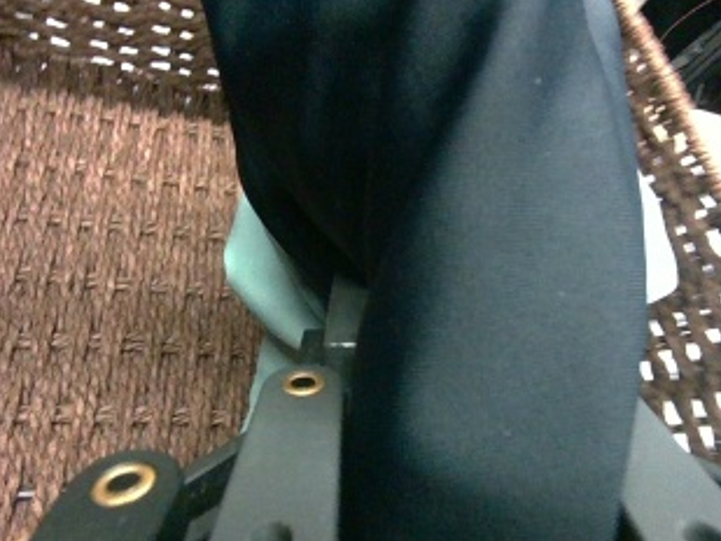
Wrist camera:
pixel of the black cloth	(486, 278)
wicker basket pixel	(54, 222)
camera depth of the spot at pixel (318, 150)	9 centimetres
